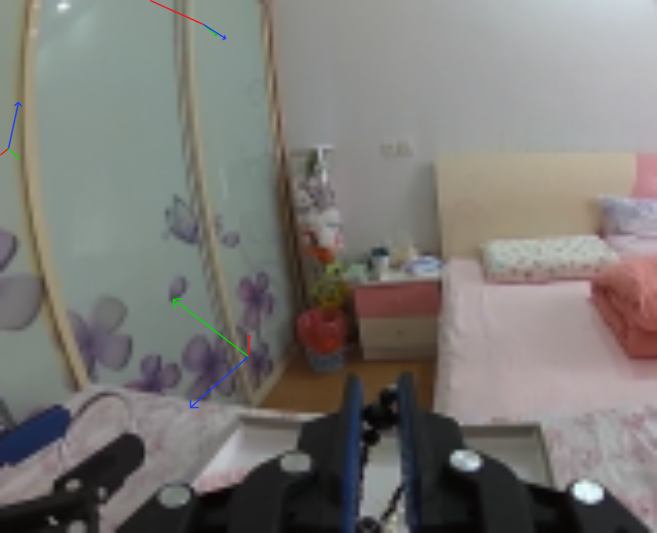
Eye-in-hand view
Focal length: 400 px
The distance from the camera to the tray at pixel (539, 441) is 304 mm.
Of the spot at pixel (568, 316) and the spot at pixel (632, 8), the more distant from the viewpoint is the spot at pixel (632, 8).
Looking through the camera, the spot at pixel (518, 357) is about 1056 mm away.
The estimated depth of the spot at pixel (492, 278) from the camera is 1669 mm.
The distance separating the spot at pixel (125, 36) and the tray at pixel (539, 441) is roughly 1612 mm.
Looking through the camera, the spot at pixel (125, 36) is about 1130 mm away.
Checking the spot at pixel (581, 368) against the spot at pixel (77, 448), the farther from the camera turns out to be the spot at pixel (581, 368).
